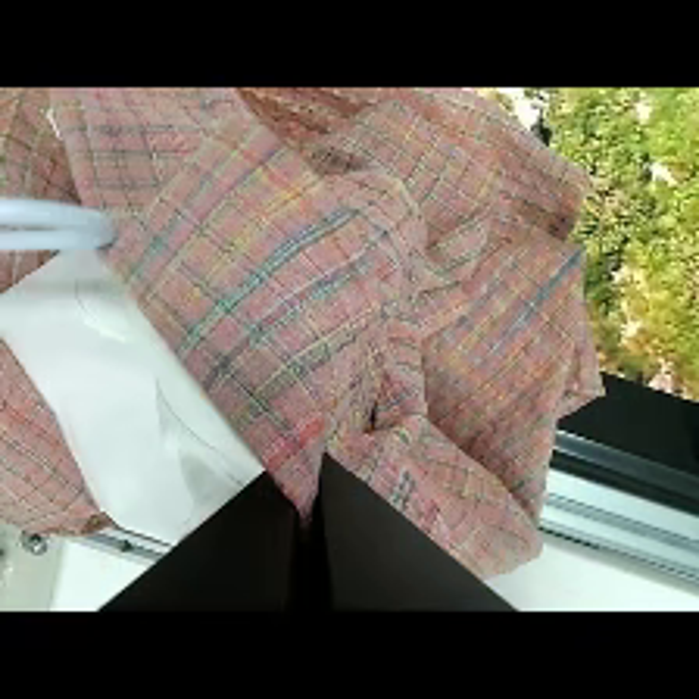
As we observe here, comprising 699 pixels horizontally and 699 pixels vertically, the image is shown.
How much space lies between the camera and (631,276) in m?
0.377

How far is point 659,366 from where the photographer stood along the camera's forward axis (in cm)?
39.0

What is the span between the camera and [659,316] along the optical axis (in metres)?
0.381

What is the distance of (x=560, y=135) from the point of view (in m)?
0.363

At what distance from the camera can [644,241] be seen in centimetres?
37.2

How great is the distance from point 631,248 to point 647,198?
2.5 cm

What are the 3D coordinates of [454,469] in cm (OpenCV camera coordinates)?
(7.5, 4.1, 35.7)

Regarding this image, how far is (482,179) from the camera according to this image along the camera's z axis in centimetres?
33.5

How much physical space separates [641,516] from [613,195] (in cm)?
18.5

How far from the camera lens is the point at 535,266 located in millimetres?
348

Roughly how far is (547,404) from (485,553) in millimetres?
82

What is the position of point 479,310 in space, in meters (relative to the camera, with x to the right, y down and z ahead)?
(0.086, -0.038, 0.350)

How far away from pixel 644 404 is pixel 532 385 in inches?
3.45

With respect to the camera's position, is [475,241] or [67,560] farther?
[67,560]

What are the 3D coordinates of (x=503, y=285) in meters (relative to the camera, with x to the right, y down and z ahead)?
(0.098, -0.050, 0.349)

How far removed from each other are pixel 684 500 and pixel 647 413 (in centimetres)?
5.7

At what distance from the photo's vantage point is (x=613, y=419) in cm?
40.6

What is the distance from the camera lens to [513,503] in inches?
14.69

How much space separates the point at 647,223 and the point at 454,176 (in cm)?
11.5
